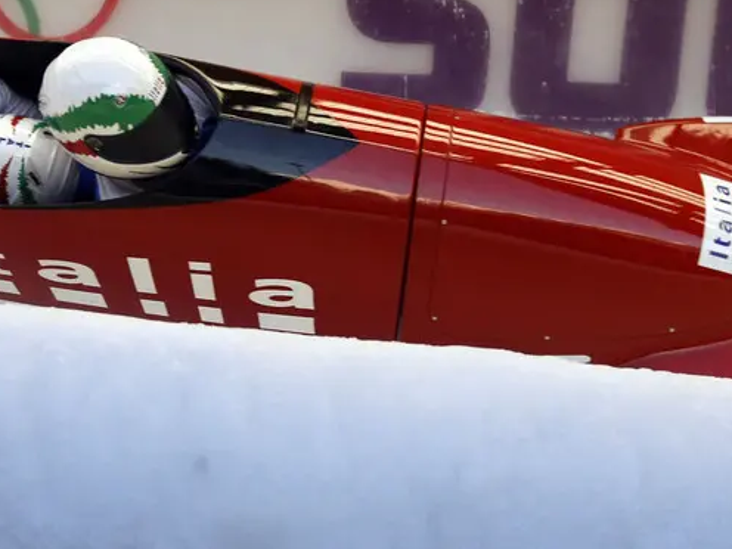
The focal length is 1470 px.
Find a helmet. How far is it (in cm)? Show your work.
Pixel: (117, 108)
Edge pixels: (52, 62), (185, 157)
Size in the image = √((185 - 52)² + (157 - 62)²) = 163 px
Physical size ≈ 30.9 cm
Depth = focal length × physical size / size in the image = 1470 × 30.9 / 163 = 278.7 cm
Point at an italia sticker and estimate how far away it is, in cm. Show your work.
Pixel: (728, 228)
Edge pixels: (723, 180), (731, 273)
Size in the image = √((731 - 723)² + (273 - 180)²) = 93 px
Physical size ≈ 18.5 cm
Depth = focal length × physical size / size in the image = 1470 × 18.5 / 93 = 292.4 cm
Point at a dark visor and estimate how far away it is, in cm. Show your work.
Pixel: (151, 133)
Edge pixels: (101, 157), (194, 112)
Size in the image = √((194 - 101)² + (157 - 112)²) = 103 px
Physical size ≈ 19.8 cm
Depth = focal length × physical size / size in the image = 1470 × 19.8 / 103 = 282.6 cm
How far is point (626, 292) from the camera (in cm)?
290.0
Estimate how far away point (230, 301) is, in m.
2.962
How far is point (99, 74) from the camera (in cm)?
276.4
